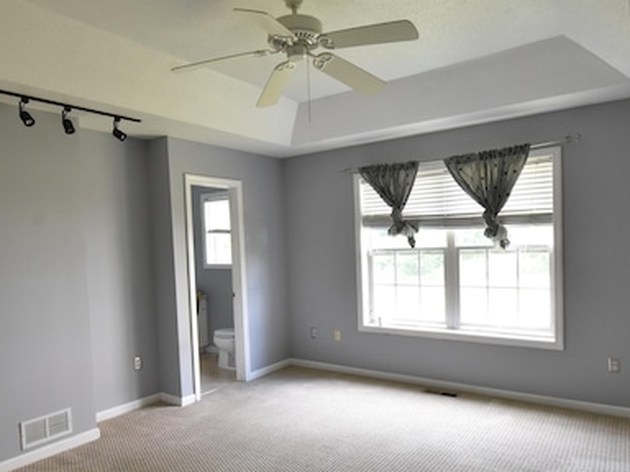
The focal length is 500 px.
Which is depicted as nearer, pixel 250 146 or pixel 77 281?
pixel 77 281

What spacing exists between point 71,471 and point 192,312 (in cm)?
170

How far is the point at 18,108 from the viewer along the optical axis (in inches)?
130

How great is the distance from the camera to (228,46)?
3375 mm

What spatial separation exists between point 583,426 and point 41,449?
3.90 metres

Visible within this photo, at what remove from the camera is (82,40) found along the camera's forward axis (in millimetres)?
3022

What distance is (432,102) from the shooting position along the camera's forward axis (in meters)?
4.13

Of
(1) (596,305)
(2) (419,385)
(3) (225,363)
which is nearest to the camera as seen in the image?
(1) (596,305)

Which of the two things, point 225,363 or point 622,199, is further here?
point 225,363

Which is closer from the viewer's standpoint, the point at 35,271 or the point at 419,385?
the point at 35,271

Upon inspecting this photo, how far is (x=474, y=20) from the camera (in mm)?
3138

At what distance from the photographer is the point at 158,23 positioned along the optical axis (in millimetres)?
2988

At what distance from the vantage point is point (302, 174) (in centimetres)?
557

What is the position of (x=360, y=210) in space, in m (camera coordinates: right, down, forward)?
(0.46, -0.25, 5.18)

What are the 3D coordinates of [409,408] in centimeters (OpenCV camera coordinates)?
(79, 147, 416)

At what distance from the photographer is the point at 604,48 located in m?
2.98

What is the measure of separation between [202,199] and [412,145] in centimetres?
309

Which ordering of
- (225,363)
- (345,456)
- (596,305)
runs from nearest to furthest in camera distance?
(345,456)
(596,305)
(225,363)

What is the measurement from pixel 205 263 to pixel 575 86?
473cm

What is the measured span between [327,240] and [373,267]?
0.59 m

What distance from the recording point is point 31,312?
3.35 m

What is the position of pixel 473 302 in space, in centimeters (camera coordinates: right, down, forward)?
(145, 62, 460)

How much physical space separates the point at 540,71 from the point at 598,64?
36cm
